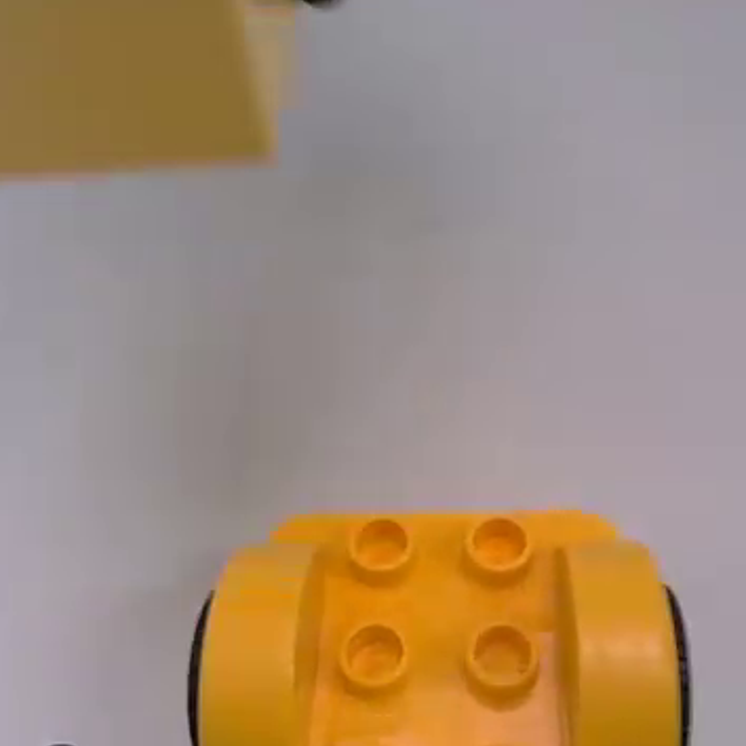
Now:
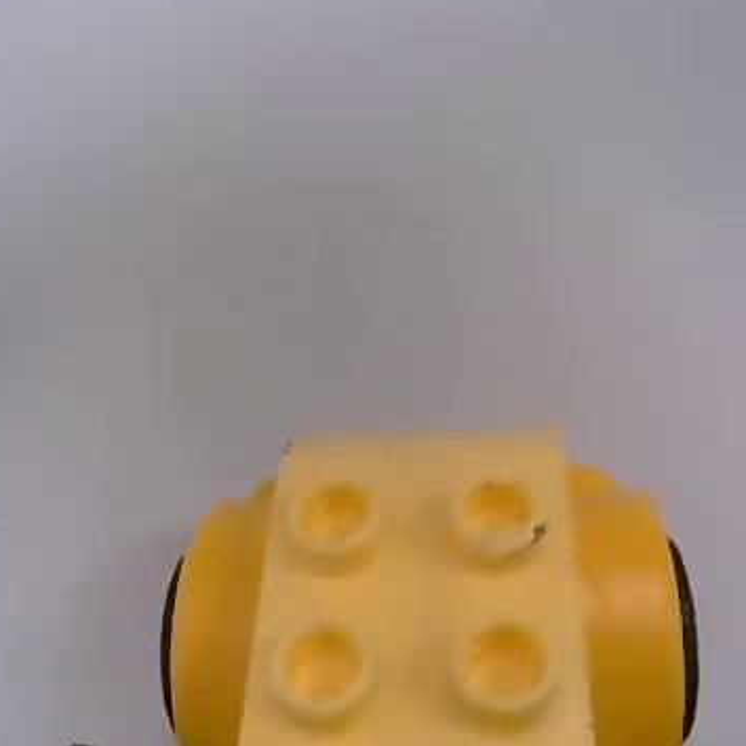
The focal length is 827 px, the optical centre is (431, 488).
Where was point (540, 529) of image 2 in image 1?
moved
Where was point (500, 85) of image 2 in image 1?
[606, 94]
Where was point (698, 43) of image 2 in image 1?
out of view
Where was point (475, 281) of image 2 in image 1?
[581, 299]
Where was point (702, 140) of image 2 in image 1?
out of view
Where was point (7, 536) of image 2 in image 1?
[134, 526]
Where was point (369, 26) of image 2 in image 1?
[475, 23]
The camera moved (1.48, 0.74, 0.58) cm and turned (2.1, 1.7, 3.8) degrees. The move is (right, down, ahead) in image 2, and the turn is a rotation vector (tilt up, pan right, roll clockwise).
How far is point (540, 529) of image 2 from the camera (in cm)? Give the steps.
Same point in image 1: it moved, so can't triangulate
Depth ≈ 8.3 cm
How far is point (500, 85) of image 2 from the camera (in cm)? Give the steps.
Same point in image 1: (606, 94)
Lens distortion: small
Corrected for the turn = (606, 94) rotated by (-2.1, -1.7, -3.8) degrees = (553, 123)
Shift in x = 553 − 500 = 53 px
Pixels from centre = 553 − 431 = 122 px
Depth = (focal length × move right − pixels from centre × move ahead) ÷ shift = (827 × 1.48 − 122 × 0.58) ÷ 53 = (1223.96 − 70.76) ÷ 53 = 1153.2 ÷ 53 = 21.8 cm
